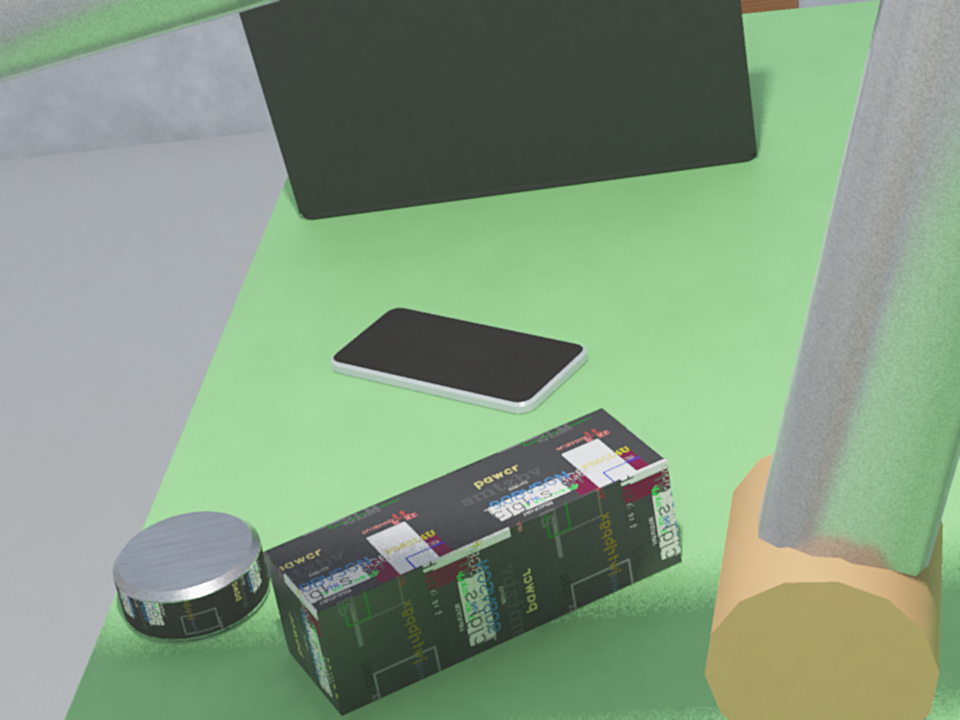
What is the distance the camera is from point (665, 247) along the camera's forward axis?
1648 millimetres

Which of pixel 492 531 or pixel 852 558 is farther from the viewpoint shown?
pixel 492 531

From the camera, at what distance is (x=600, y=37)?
1.651m

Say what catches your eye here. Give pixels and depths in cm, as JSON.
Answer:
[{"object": "box", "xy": [473, 558], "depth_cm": 126.3}, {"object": "can", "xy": [191, 576], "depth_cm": 133.6}]

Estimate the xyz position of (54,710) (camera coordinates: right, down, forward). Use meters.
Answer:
(-0.476, 0.392, 2.700)

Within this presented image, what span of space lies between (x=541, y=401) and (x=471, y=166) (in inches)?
11.54

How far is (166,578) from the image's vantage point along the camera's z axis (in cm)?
133.8

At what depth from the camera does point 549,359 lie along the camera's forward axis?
5.013 feet

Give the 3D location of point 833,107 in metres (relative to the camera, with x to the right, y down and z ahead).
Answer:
(0.263, -0.188, 1.792)

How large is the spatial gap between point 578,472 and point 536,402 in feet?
0.644

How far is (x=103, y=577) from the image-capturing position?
2913 mm

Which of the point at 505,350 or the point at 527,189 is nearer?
the point at 505,350

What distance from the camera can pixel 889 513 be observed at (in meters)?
0.900

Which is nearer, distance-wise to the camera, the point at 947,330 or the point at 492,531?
the point at 947,330

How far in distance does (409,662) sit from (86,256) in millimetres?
2488

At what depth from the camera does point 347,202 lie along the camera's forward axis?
1759 millimetres

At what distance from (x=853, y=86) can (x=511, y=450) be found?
24.04 inches

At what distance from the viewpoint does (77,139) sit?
13.132 ft
